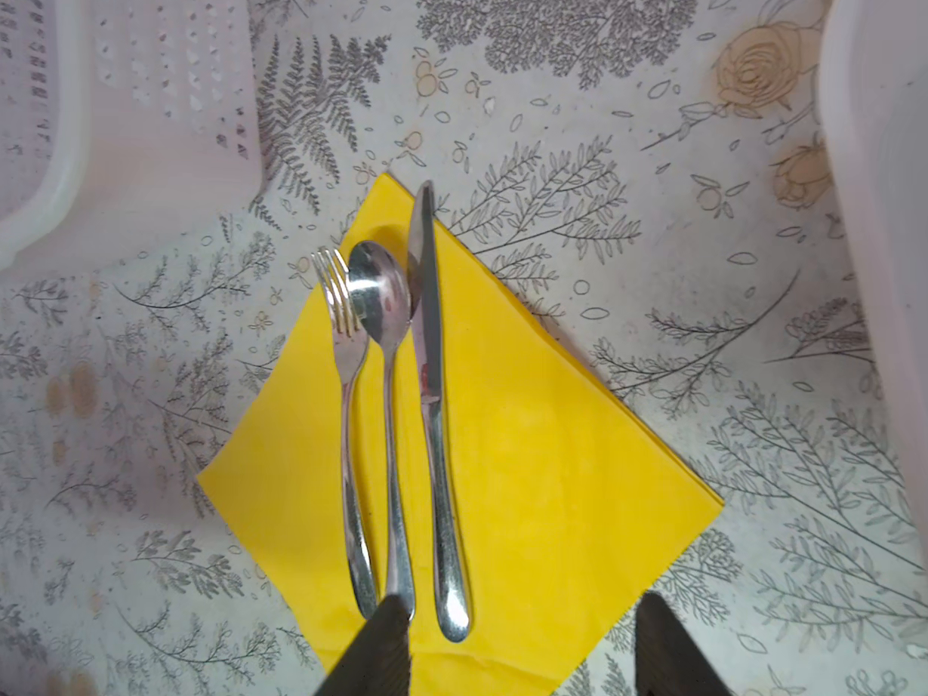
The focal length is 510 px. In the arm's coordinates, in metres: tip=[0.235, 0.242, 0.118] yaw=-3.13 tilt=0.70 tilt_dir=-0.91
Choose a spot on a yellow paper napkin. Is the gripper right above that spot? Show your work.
Yellow paper napkin: pixel (583, 506)
Going straight down, the gripper lands at: (645, 502)
Error right in the image ≈ -0.024 m
Error up in the image ≈ -0.004 m
Image right, in the arm's axes = (cos(yaw), sin(yaw)) = (cos(-3.13), sin(-3.13)) = (-1.000, -0.012)
Image up, in the arm's axes = (-sin(yaw), cos(yaw)) = (0.012, -1.000)
Move = error right × image right + error up × image up = -0.024 × (-1.000, -0.012) + (-0.004) × (0.012, -1.000) = (0.024, 0.004) m
Goal = tip + move = (0.235, 0.242) + (0.024, 0.004) = (0.259, 0.246) m
Distance to move = √(0.024² + 0.004²) = 0.024 m
Lined up (within 0.02 m)? 0.024 ≥ 0.02, so no
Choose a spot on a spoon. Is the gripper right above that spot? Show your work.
Spoon: pixel (376, 274)
Going straight down, the gripper lands at: (645, 502)
Error right in the image ≈ -0.112 m
Error up in the image ≈ 0.085 m
Image right, in the arm's axes = (cos(yaw), sin(yaw)) = (cos(-3.13), sin(-3.13)) = (-1.000, -0.012)
Image up, in the arm's axes = (-sin(yaw), cos(yaw)) = (0.012, -1.000)
Move = error right × image right + error up × image up = -0.112 × (-1.000, -0.012) + 0.085 × (0.012, -1.000) = (0.113, -0.084) m
Goal = tip + move = (0.235, 0.242) + (0.113, -0.084) = (0.348, 0.158) m
Distance to move = √(0.113² + (-0.084)²) = 0.141 m
Lined up (within 0.02 m)? 0.141 ≥ 0.02, so no
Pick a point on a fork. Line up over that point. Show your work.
Fork: pixel (351, 340)
Going straight down, the gripper lands at: (645, 502)
Error right in the image ≈ -0.142 m
Error up in the image ≈ 0.060 m
Image right, in the arm's axes = (cos(yaw), sin(yaw)) = (cos(-3.13), sin(-3.13)) = (-1.000, -0.012)
Image up, in the arm's axes = (-sin(yaw), cos(yaw)) = (0.012, -1.000)
Move = error right × image right + error up × image up = -0.142 × (-1.000, -0.012) + 0.060 × (0.012, -1.000) = (0.143, -0.058) m
Goal = tip + move = (0.235, 0.242) + (0.143, -0.058) = (0.378, 0.184) m
Distance to move = √(0.143² + (-0.058)²) = 0.154 m
Lined up before the move (within 0.02 m)? 0.154 ≥ 0.02, so no
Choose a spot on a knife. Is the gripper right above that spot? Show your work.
Knife: pixel (427, 315)
Going straight down, the gripper lands at: (645, 502)
Error right in the image ≈ -0.096 m
Error up in the image ≈ 0.069 m
Image right, in the arm's axes = (cos(yaw), sin(yaw)) = (cos(-3.13), sin(-3.13)) = (-1.000, -0.012)
Image up, in the arm's axes = (-sin(yaw), cos(yaw)) = (0.012, -1.000)
Move = error right × image right + error up × image up = -0.096 × (-1.000, -0.012) + 0.069 × (0.012, -1.000) = (0.097, -0.068) m
Goal = tip + move = (0.235, 0.242) + (0.097, -0.068) = (0.332, 0.174) m
Distance to move = √(0.097² + (-0.068)²) = 0.118 m
Lined up (within 0.02 m)? 0.118 ≥ 0.02, so no
